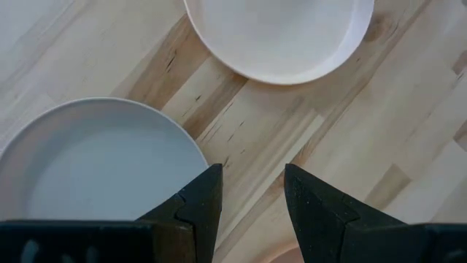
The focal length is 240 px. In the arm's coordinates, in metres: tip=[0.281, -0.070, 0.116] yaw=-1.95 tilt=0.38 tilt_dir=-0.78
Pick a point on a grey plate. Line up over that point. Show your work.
Grey plate: at (103, 158)
Spot straight below the gripper: (226, 152)
Offset right in the picture ≈ -0.116 m
Offset up in the picture ≈ -0.003 m
Picture right, in the arm's axes = (cos(yaw), sin(yaw)) = (cos(-1.95), sin(-1.95)) = (-0.370, -0.929)
Picture up, in the arm's axes = (-sin(yaw), cos(yaw)) = (0.929, -0.370)
Move = offset right * picture right + offset up * picture up = -0.116 * (-0.370, -0.929) + (-0.003) * (0.929, -0.370) = (0.040, 0.109) m
New position = tip + move = (0.281, -0.070) + (0.040, 0.109) = (0.321, 0.039) m
Length of the move = sqrt(0.040^2 + 0.109^2) = 0.116 m
Lined up to begin with (within 0.02 m)? 0.116 >= 0.02, so no
